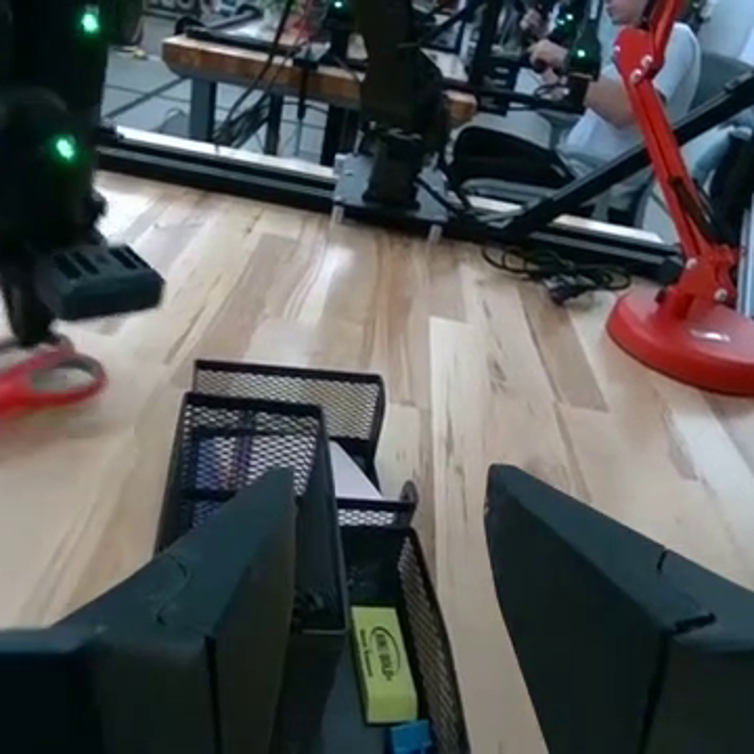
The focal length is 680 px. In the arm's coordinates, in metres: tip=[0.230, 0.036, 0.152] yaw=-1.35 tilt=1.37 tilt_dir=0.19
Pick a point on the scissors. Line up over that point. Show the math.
Scissors: at (15, 380)
Going straight down, the gripper lands: below the image
Offset right in the image ≈ -0.172 m
Offset up in the image ≈ 0.244 m
Image right, in the arm's axes = (cos(yaw), sin(yaw)) = (cos(-1.35), sin(-1.35)) = (0.219, -0.976)
Image up, in the arm's axes = (-sin(yaw), cos(yaw)) = (0.976, 0.219)
Move = offset right × image right + offset up × image up = -0.172 × (0.219, -0.976) + 0.244 × (0.976, 0.219) = (0.200, 0.221) m
Goal = tip + move = (0.230, 0.036) + (0.200, 0.221) = (0.430, 0.257) m
Length of the move = √(0.200² + 0.221²) = 0.298 m
Lined up before the move (within 0.02 m)? 0.298 ≥ 0.02, so no
